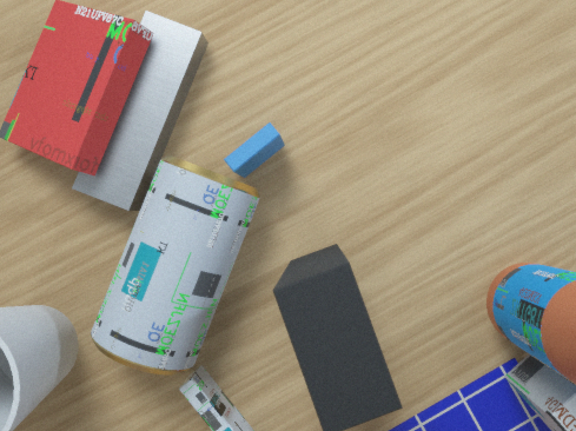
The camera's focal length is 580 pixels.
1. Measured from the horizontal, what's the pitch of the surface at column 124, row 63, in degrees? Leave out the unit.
65
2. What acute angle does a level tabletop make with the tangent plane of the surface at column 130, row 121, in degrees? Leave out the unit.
0
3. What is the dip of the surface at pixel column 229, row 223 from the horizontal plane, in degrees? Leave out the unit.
48
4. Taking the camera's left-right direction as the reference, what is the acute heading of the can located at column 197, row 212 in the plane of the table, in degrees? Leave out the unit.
69
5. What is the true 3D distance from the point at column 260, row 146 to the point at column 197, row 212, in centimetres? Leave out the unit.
5.5
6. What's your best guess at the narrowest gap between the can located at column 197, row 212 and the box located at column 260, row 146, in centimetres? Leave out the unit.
0.4
